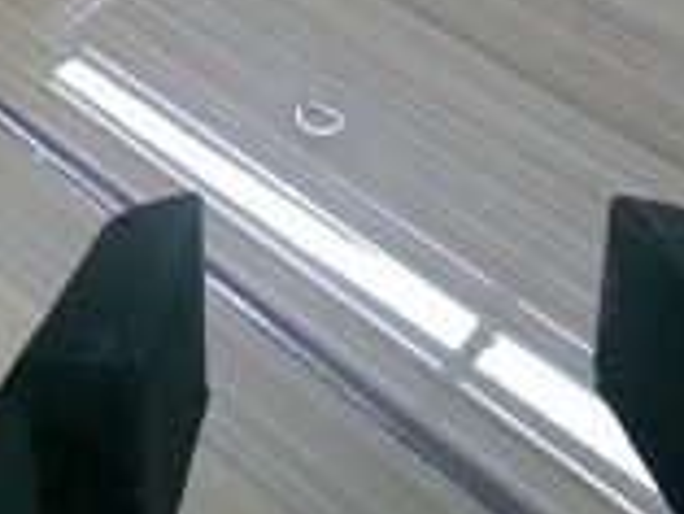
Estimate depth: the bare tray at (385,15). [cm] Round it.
25

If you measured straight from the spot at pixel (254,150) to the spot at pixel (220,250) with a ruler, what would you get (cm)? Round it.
3

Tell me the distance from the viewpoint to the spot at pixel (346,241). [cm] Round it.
21

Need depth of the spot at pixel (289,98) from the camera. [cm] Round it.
23

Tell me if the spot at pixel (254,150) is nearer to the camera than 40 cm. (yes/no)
Yes.

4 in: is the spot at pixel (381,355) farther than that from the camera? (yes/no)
Yes.

